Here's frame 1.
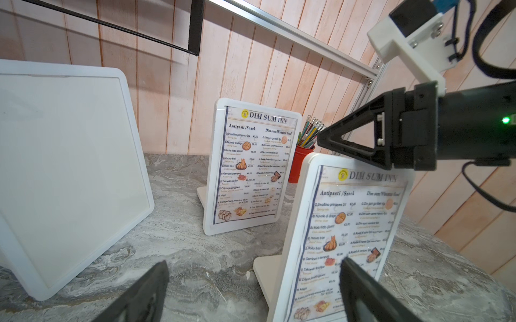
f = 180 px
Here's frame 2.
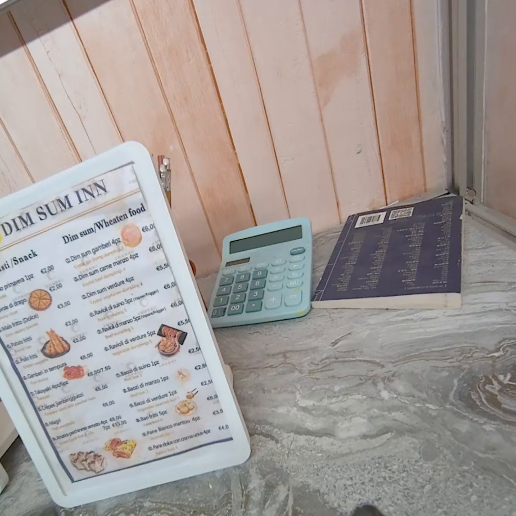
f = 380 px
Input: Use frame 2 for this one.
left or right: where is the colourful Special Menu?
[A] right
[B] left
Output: B
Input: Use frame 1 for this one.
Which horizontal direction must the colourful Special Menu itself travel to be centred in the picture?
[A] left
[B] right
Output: A
